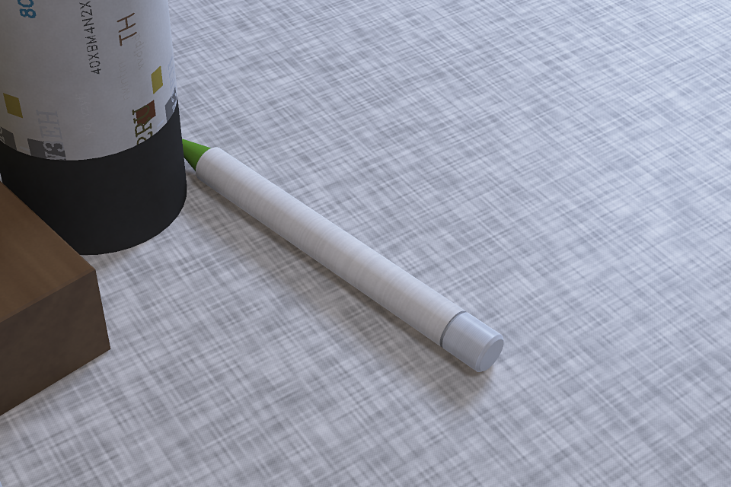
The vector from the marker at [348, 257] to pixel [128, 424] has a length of 8 cm.
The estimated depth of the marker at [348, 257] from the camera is 35 cm.
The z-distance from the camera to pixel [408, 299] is 34 cm.
